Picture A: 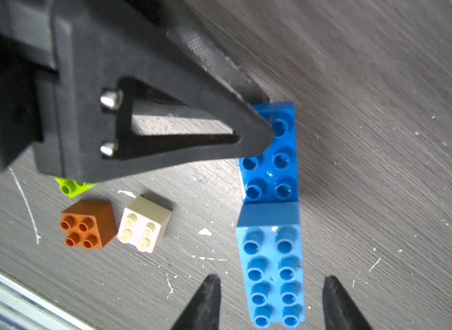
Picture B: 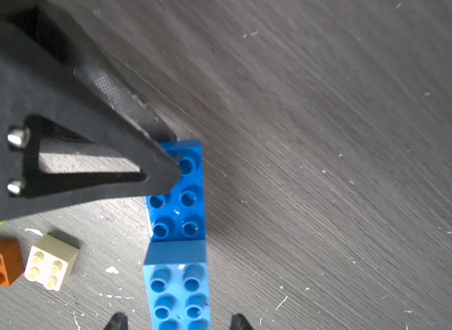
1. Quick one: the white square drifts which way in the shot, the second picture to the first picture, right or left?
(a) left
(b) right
b
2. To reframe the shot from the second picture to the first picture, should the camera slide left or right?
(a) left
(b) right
a
